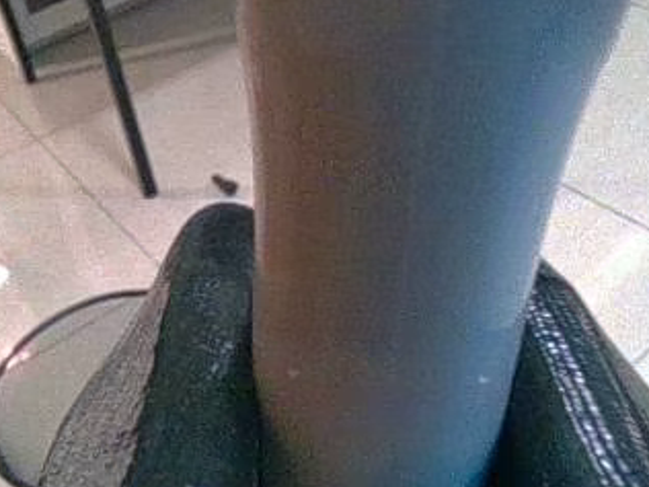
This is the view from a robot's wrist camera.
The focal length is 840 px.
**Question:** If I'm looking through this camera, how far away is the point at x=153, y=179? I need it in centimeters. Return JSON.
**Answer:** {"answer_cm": 131.8}

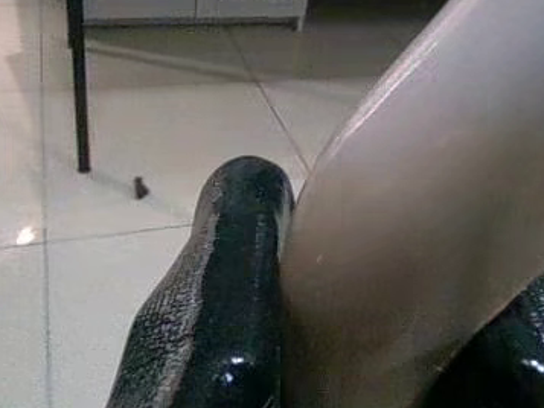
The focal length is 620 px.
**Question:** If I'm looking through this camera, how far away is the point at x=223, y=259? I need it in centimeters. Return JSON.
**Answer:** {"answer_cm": 6.3}

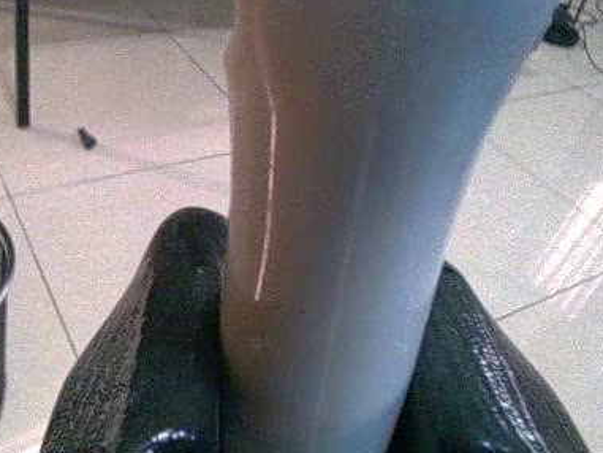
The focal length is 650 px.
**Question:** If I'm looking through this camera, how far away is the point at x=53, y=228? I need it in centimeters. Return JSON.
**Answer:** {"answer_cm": 98.9}

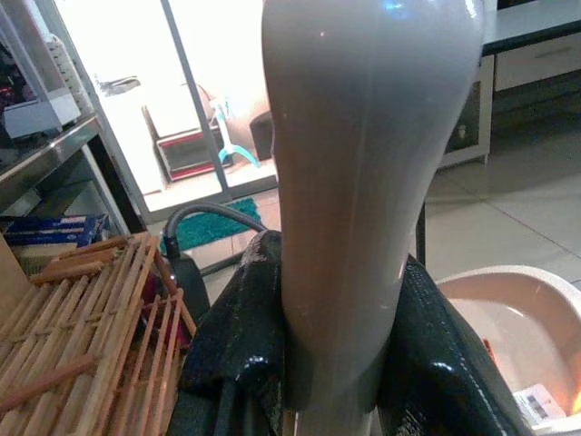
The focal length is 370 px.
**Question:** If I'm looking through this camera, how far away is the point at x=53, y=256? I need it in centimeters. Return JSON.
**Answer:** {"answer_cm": 93.1}

